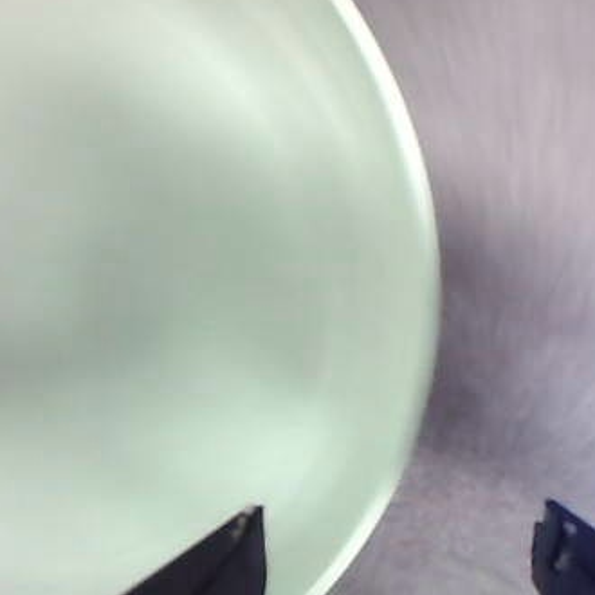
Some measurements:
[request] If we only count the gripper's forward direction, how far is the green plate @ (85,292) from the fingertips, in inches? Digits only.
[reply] 3.0
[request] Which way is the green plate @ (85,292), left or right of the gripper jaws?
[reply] left
